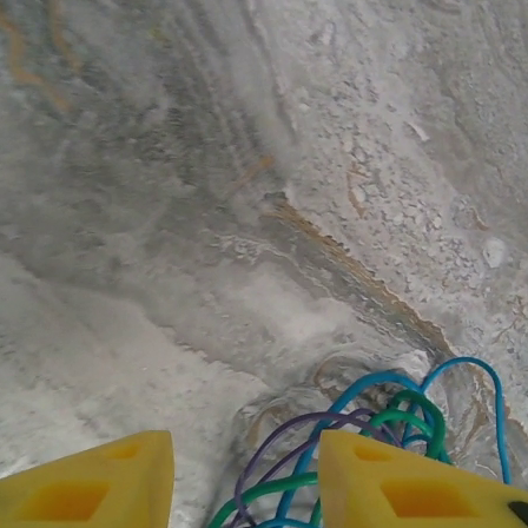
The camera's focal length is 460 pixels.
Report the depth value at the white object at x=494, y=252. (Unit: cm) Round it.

16 centimetres

